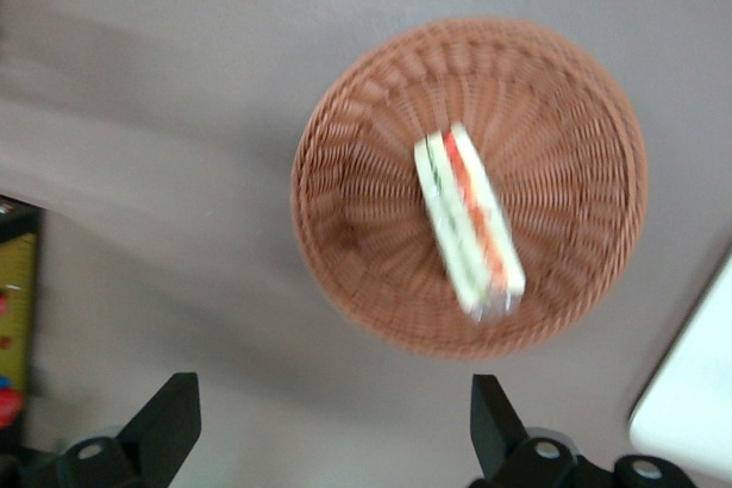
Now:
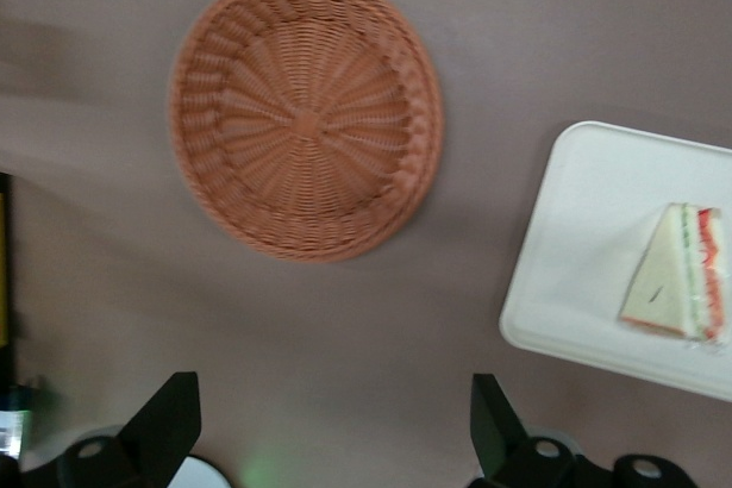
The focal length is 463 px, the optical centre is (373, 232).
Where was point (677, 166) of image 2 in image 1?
out of view
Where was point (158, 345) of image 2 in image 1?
[218, 415]
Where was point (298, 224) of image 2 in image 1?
[420, 308]
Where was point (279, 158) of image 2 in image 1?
[411, 230]
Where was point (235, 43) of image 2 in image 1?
[383, 91]
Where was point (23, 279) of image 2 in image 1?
[47, 330]
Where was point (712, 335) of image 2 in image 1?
out of view
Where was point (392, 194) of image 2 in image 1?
[549, 287]
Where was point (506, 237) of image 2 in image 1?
[652, 335]
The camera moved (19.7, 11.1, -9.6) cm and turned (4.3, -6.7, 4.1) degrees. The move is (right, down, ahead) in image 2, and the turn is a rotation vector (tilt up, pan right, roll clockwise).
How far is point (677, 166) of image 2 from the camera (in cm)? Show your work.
Match in image 1: out of view, so can't triangulate
Depth by eye ≈ 47.3 cm
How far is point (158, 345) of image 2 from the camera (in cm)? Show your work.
Match in image 1: (218, 415)
Lens distortion: small
Corrected for the turn = (218, 415) rotated by (-4.3, 6.7, -4.1) degrees = (287, 459)
Disparity in x = 287 - 158 = 129 px
Pixels from centre = 287 - 373 = -86 px
Depth = (focal length * move right - pixels from centre * move ahead) / disparity = (463 * 19.7 - (-86) * (-9.6)) / 129 = (9121.1 - 825.6) / 129 = 8295.5 / 129 = 64.3 cm
